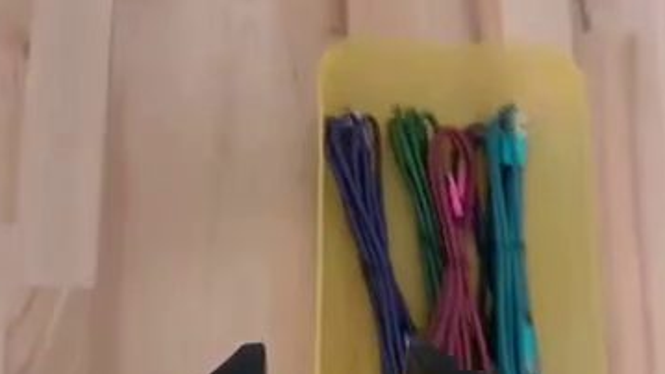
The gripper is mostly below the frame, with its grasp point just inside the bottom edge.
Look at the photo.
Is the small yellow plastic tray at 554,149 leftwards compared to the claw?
No.
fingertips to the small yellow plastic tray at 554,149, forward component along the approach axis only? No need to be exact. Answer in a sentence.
To be level with the small yellow plastic tray at 554,149, the gripper must still advance 25cm.
